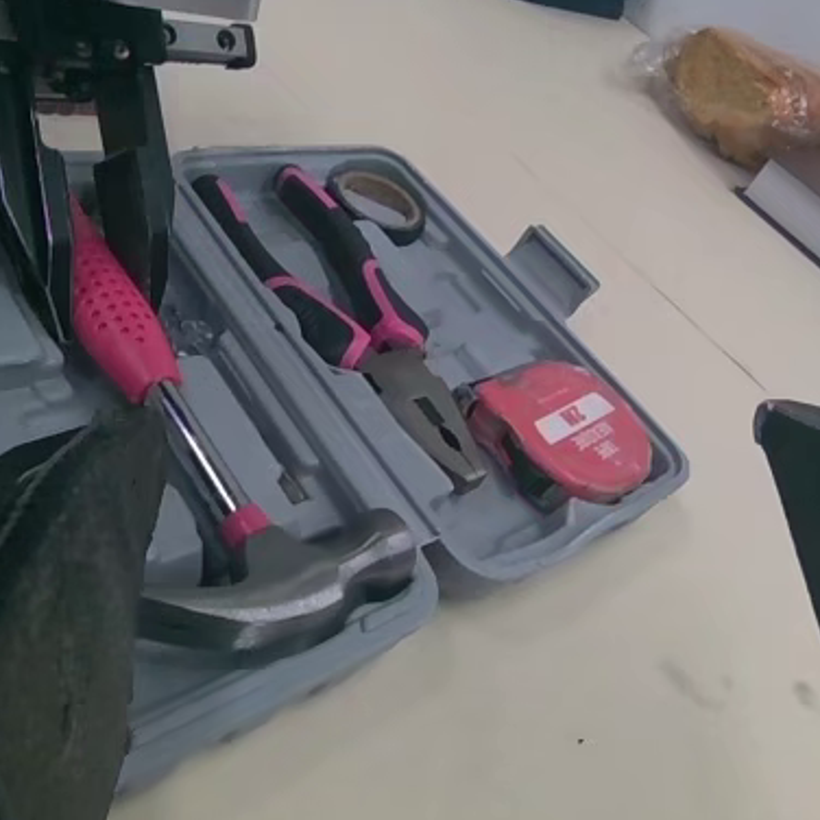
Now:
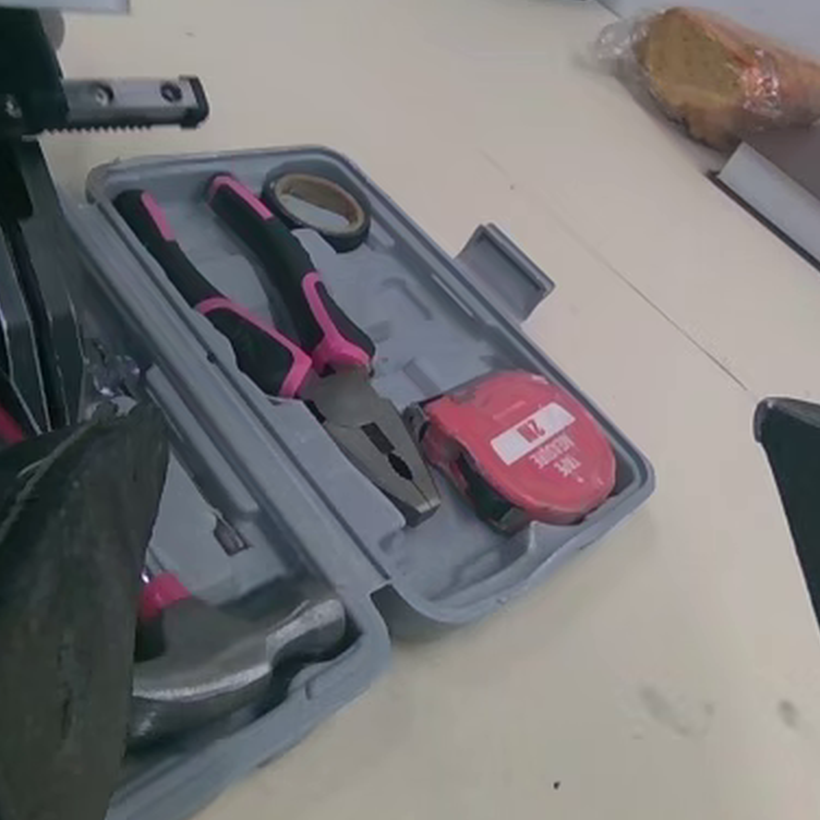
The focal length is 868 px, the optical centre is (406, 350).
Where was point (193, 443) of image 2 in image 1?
[260, 402]
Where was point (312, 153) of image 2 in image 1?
[373, 153]
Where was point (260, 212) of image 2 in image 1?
[325, 201]
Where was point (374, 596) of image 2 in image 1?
[424, 549]
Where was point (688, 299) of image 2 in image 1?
[715, 307]
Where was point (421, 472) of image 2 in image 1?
[470, 445]
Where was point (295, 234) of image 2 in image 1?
[356, 224]
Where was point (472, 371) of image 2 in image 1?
[518, 359]
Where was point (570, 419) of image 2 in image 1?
[609, 408]
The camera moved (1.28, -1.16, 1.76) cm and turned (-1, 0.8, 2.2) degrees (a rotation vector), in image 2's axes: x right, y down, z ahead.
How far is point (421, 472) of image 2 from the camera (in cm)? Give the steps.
Same point in image 1: (470, 445)
Lens distortion: small
Without the rotation = (470, 445) rotated by (1, -0.8, -2.2) degrees = (461, 427)
Disparity in y = 427 - 472 = -45 px
Pixels from centre = 427 - 350 = 77 px
Depth = (focal length * move down - pixels from centre * move ahead) / disparity = (868 * (-1.16) - 77 * 1.76) / (-45) = (-1006.88 - 135.52) / (-45) = -1142.4 / (-45) = 25.4 cm
